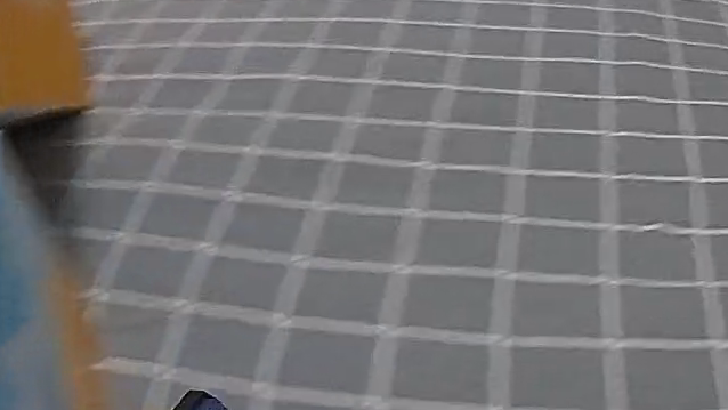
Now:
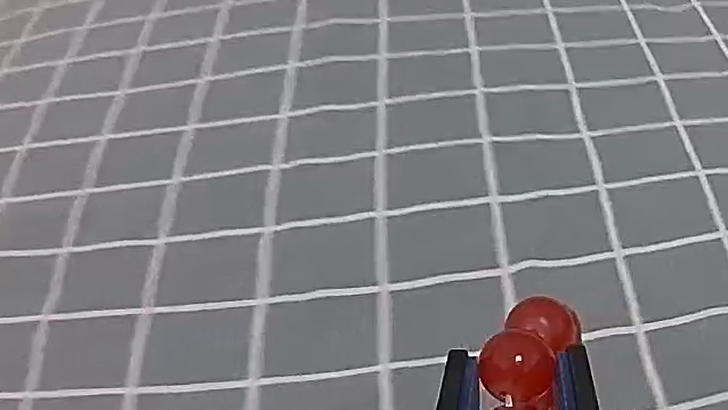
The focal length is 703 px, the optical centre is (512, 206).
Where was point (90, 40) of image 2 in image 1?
[416, 9]
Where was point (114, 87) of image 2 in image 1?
[450, 50]
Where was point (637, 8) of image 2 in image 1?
out of view
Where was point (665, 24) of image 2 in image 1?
out of view
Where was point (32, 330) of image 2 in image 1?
[401, 220]
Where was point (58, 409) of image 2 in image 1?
[433, 281]
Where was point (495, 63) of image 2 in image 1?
out of view
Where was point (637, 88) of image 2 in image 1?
out of view
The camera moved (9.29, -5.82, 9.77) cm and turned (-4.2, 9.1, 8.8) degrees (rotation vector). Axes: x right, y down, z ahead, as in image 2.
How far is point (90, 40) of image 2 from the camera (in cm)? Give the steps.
Same point in image 1: (416, 9)
Lens distortion: too large to triangulate
Estimated depth ~ 37.6 cm
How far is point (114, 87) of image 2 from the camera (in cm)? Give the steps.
Same point in image 1: (450, 50)
Lens distortion: too large to triangulate
Estimated depth ~ 34.8 cm
